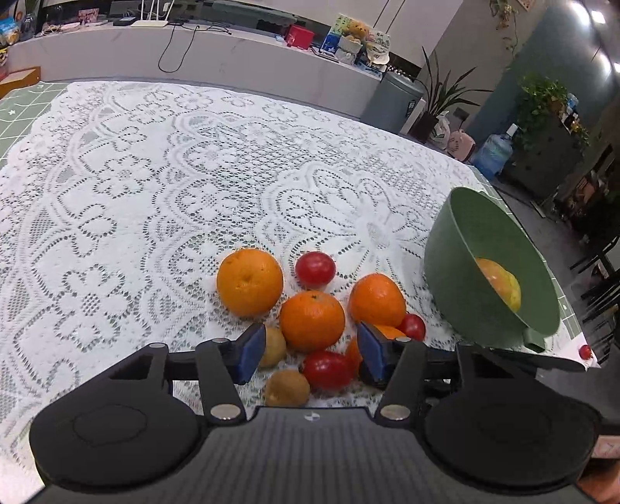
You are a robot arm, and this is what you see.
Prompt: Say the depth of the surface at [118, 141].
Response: Close to 0.258 metres.

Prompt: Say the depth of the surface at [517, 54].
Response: Close to 1.499 metres.

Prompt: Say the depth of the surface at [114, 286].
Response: Close to 0.172 metres.

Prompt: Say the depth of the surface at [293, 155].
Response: Close to 0.357 metres.

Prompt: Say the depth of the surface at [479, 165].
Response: Close to 2.199 metres.

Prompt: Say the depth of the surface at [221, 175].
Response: Close to 0.284 metres.

